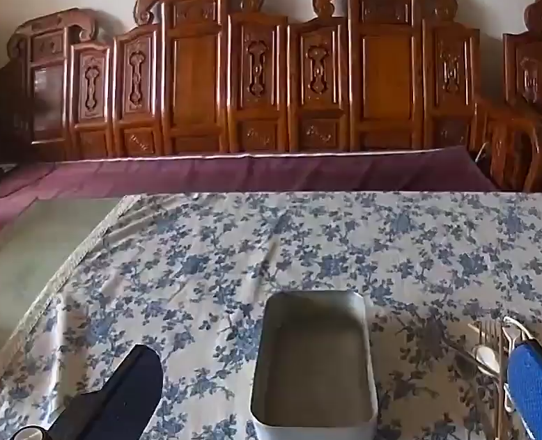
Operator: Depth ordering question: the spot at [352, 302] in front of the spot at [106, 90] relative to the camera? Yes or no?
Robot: Yes
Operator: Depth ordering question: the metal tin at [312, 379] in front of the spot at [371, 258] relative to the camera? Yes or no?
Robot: Yes
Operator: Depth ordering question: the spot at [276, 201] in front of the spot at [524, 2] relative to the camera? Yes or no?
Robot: Yes
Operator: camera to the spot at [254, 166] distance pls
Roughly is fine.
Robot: About 1.41 m
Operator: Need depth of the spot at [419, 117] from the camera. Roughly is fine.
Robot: About 1.44 m
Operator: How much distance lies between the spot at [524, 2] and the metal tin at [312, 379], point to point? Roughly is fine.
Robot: About 1.59 m
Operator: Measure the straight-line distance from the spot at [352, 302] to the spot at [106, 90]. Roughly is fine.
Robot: About 1.47 m
